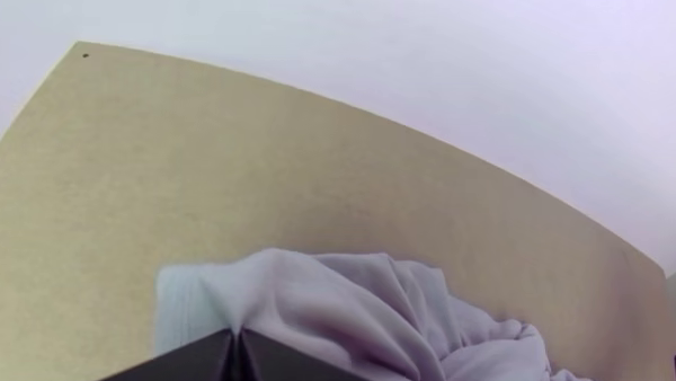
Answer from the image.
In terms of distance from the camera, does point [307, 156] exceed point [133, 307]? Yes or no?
Yes.
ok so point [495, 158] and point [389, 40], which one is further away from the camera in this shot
Point [495, 158].
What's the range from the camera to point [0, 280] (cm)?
Around 18.0 centimeters.
